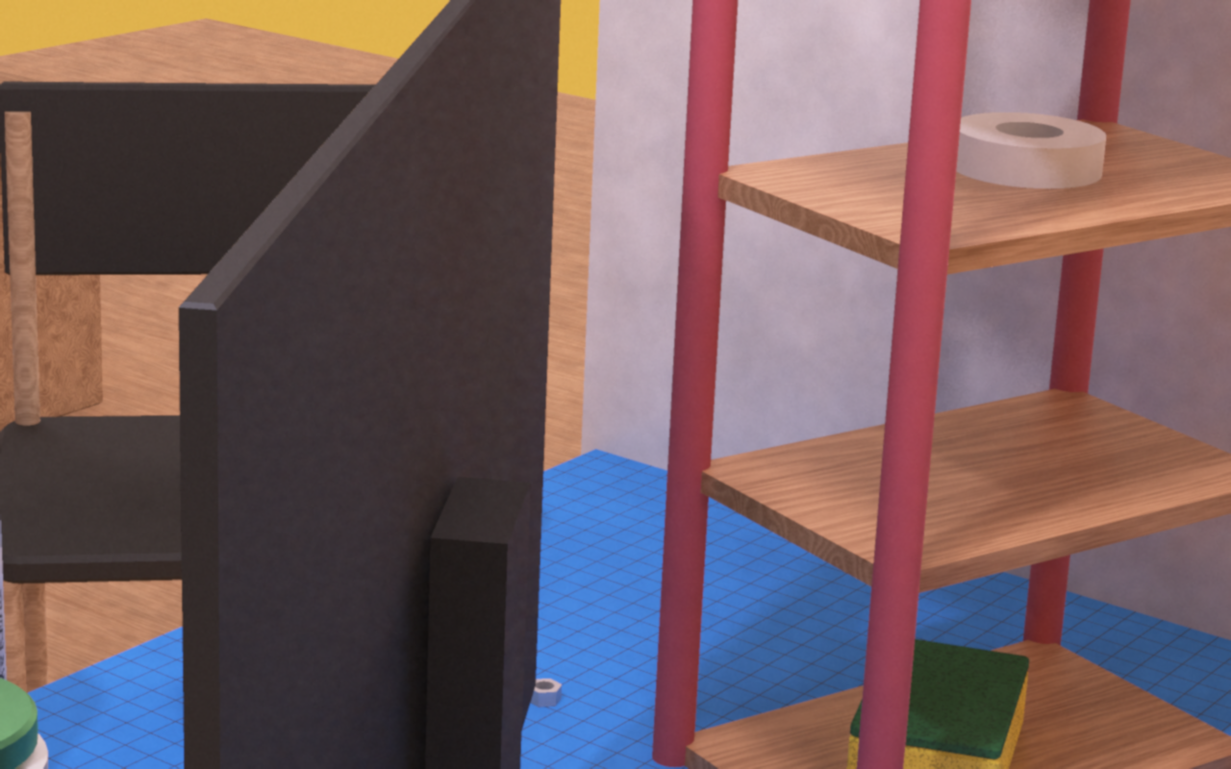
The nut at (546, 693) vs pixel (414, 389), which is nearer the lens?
pixel (414, 389)

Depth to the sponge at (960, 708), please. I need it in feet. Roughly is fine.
4 feet

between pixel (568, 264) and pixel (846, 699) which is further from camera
pixel (568, 264)

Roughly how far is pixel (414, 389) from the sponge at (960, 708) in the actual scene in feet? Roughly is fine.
2 feet

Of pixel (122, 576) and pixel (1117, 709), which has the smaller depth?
pixel (1117, 709)

